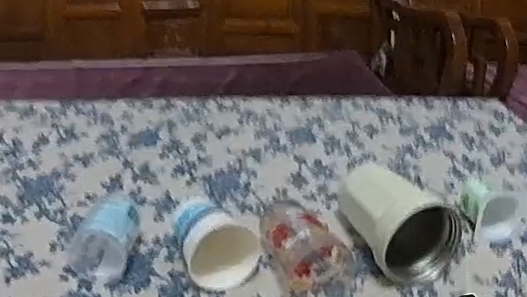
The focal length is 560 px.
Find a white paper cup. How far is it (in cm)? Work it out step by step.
Location: (223, 253)
Opposite edges: (202, 197), (235, 286)
Apparent size = √((235 - 202)² + (286 - 197)²) = 95 px
True size ≈ 9.5 cm
Depth = focal length × true size / apparent size = 560 × 9.5 / 95 = 56.0 cm
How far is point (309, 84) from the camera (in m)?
1.374
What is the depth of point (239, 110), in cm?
93.3
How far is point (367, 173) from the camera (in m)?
0.595
